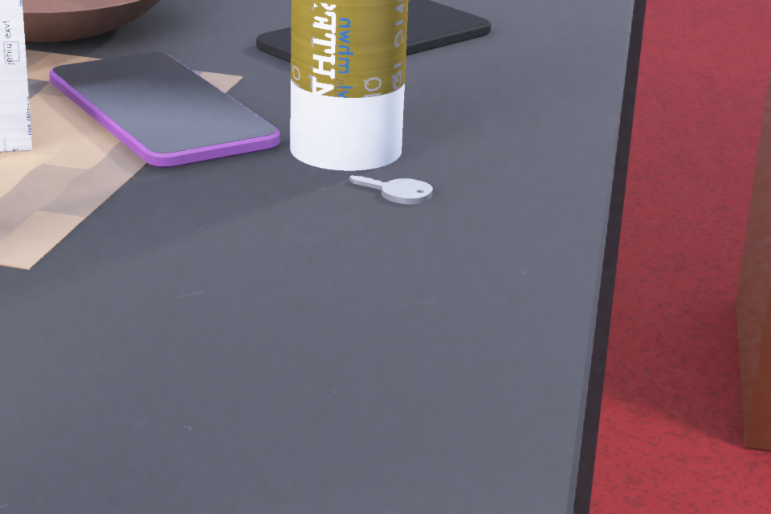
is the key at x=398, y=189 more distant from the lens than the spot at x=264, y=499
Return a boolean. True
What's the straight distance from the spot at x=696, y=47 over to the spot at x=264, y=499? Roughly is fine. ~3.42 m
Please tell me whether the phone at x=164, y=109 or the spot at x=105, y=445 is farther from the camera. The phone at x=164, y=109
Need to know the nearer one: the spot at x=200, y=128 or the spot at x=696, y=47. The spot at x=200, y=128
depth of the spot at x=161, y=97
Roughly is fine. ~0.87 m
